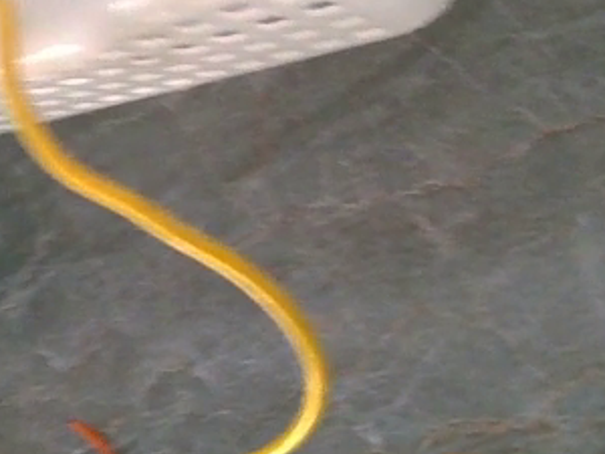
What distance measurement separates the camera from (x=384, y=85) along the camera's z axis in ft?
0.651

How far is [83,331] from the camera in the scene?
22.4 centimetres

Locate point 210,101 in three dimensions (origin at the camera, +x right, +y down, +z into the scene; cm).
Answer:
(-2.6, -3.5, 22.0)

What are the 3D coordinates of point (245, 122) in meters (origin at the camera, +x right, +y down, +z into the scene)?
(-0.016, -0.029, 0.214)

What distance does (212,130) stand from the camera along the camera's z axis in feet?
0.715

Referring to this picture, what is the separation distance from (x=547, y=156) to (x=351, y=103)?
0.160 feet

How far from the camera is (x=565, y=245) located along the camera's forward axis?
174mm

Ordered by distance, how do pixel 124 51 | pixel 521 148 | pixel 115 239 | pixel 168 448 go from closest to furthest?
pixel 124 51 < pixel 521 148 < pixel 168 448 < pixel 115 239

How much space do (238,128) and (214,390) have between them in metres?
0.070

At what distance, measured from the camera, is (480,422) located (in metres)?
0.174

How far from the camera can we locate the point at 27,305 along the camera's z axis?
9.25 inches

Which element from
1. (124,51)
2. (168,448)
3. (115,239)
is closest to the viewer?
(124,51)

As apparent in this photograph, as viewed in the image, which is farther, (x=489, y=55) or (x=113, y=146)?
(x=113, y=146)

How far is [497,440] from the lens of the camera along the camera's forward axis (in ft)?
0.564

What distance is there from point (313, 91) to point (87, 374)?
101 mm

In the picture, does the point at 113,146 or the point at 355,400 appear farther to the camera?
the point at 113,146

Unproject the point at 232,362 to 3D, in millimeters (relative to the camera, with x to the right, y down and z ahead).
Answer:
(-18, 34, 202)

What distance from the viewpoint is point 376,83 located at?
200 millimetres

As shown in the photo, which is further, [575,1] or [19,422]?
[19,422]

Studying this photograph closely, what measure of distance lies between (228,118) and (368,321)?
69mm

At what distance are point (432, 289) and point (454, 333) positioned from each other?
11 mm

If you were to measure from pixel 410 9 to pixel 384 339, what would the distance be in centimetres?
7.4

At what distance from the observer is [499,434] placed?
17.2 centimetres
